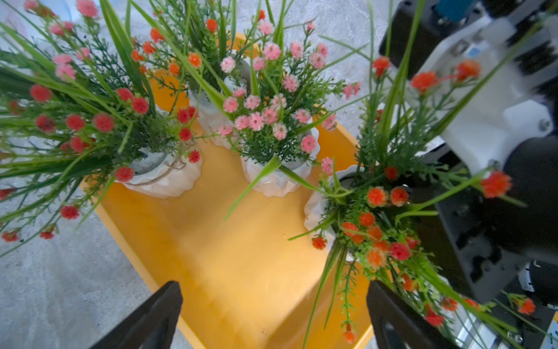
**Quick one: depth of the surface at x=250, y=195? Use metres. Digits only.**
0.273

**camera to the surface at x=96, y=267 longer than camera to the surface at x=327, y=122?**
Yes.

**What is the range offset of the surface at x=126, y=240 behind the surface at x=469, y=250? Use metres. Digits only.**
0.097

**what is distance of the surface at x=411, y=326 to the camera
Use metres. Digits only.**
0.067

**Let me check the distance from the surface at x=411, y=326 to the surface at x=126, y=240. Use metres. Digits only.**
0.226

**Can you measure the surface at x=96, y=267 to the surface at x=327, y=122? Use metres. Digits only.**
0.316

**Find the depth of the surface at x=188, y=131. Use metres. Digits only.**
0.148

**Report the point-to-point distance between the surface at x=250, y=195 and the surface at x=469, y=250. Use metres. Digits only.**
0.221

